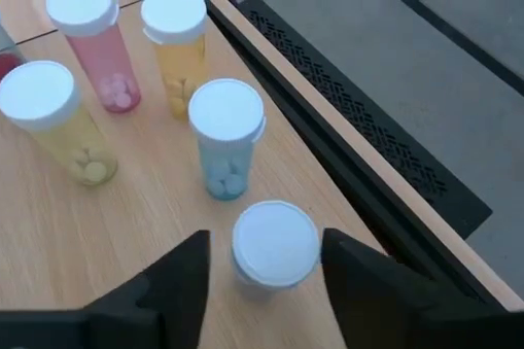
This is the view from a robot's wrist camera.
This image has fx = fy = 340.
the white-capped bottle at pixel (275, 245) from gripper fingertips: 0.010 m
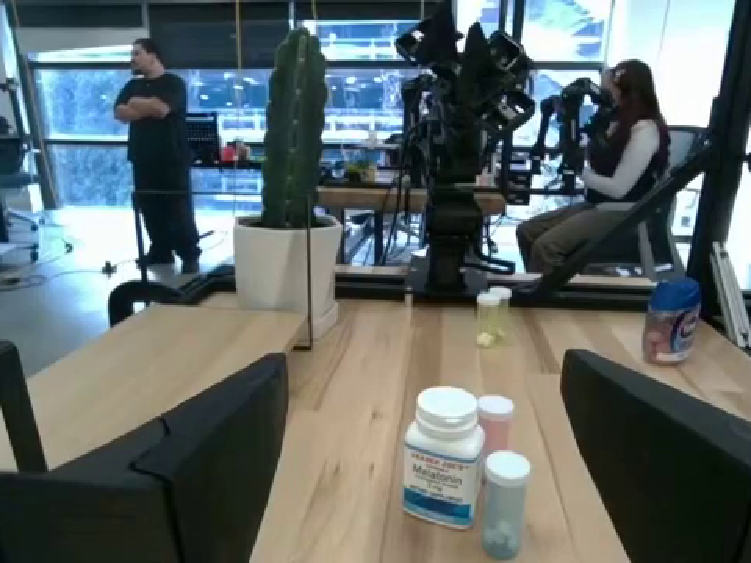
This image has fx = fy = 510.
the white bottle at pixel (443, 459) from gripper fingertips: 0.225 m
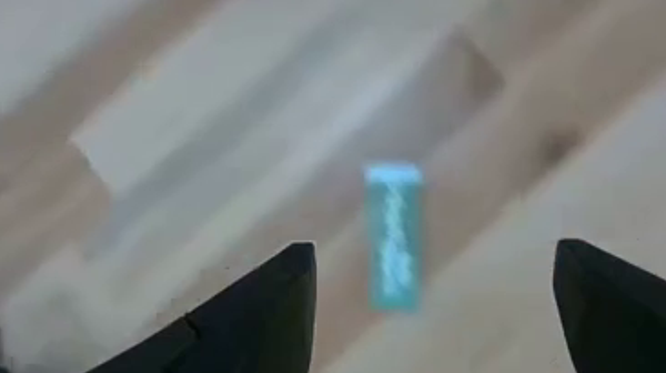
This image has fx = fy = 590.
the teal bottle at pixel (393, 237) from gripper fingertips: 0.165 m
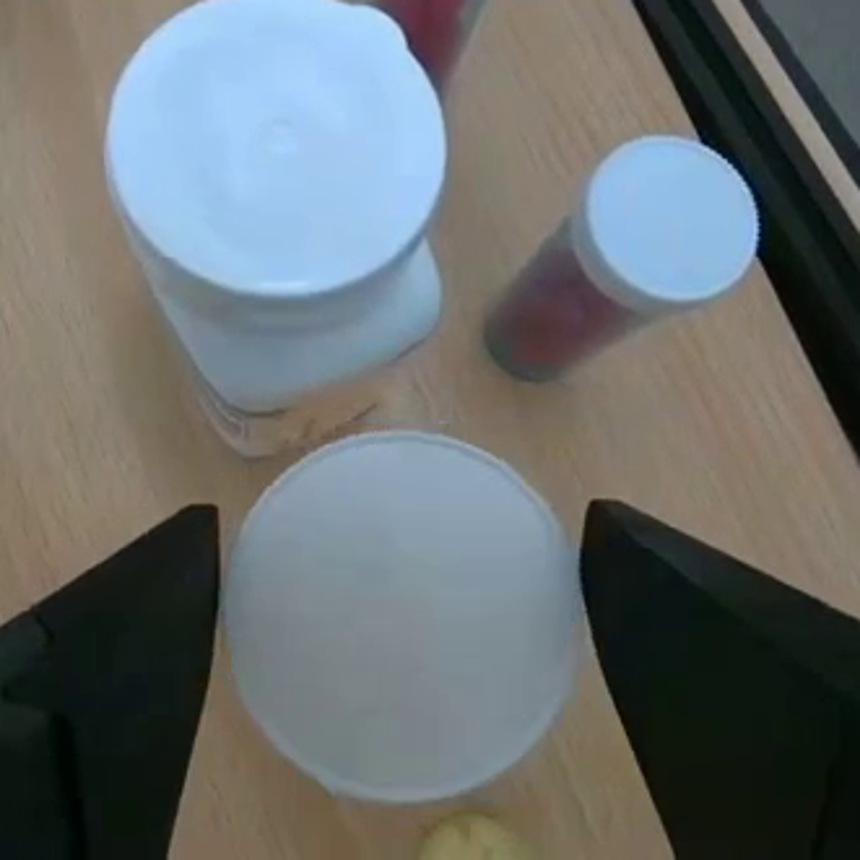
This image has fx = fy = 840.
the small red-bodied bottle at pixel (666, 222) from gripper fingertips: 0.063 m
